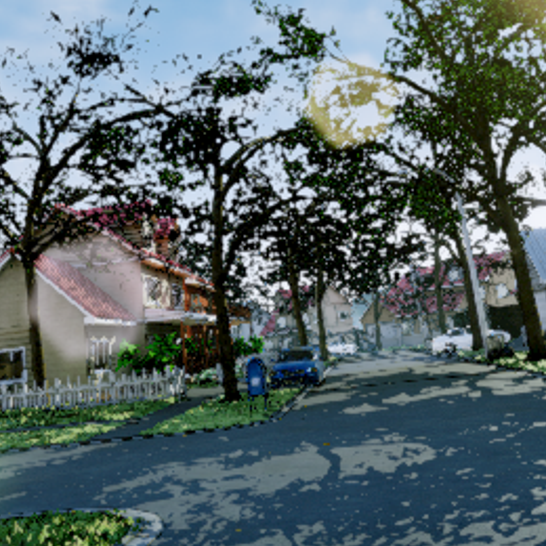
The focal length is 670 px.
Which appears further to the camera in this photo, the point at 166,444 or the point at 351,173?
the point at 351,173

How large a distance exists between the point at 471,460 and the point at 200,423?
8.35 meters

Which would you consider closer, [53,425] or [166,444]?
[166,444]

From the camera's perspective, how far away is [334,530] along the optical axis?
600 centimetres

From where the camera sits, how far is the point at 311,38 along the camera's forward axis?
84.6ft

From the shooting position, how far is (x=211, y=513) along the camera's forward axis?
7.08 meters

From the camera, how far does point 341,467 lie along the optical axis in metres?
8.84

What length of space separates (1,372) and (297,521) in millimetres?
28908

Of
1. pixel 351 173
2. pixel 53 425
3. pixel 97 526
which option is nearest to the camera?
pixel 97 526

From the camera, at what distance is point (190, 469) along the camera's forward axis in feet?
32.5

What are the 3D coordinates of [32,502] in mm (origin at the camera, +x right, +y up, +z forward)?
(-3021, -2798, 8682)

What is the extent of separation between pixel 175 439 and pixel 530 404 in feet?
22.2

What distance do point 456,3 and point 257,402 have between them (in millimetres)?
13750

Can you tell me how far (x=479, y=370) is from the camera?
24.4m

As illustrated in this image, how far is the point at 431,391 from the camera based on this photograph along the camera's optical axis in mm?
18077

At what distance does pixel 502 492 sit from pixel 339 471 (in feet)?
7.67

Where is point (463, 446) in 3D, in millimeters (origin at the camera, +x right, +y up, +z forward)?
(2478, -2207, 9411)

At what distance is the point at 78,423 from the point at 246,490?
39.8ft

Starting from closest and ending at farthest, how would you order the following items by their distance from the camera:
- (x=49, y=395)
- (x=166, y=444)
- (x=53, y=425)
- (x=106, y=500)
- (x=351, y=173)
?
(x=106, y=500) < (x=166, y=444) < (x=53, y=425) < (x=49, y=395) < (x=351, y=173)

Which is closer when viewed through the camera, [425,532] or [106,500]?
[425,532]

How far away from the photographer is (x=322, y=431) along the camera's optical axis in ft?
41.0

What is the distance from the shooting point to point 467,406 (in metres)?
13.9

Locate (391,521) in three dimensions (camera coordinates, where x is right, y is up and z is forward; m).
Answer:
(0.98, -2.05, 6.07)
